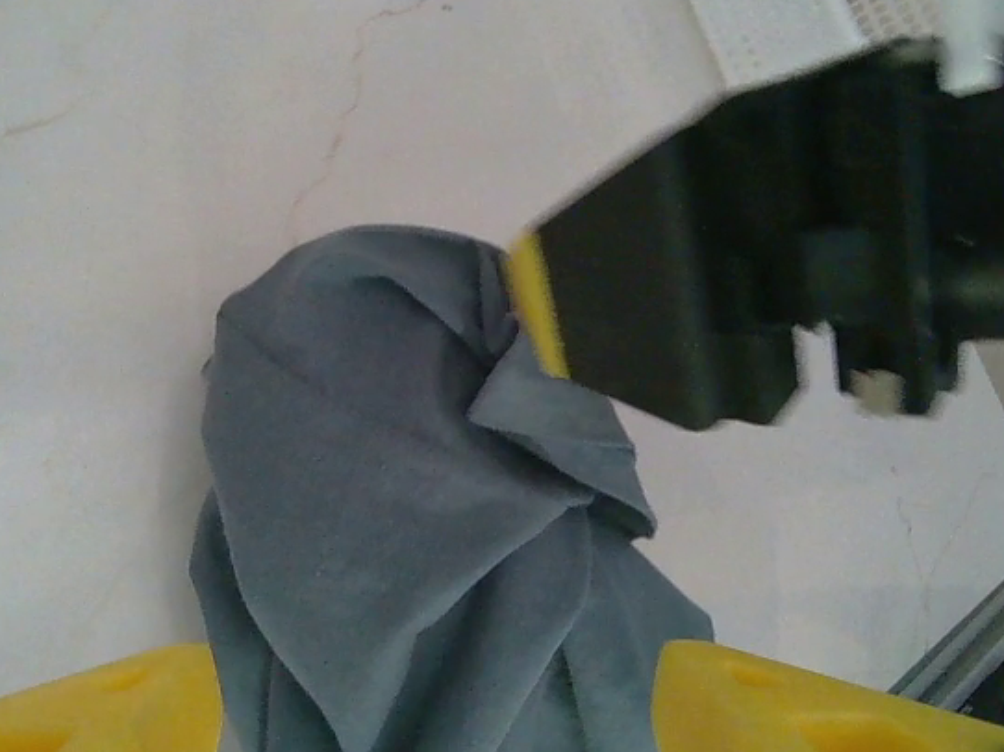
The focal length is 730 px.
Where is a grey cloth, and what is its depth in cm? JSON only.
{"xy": [438, 617], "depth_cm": 21.5}
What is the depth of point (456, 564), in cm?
21.7
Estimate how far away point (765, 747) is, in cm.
6.5
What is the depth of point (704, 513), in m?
0.408
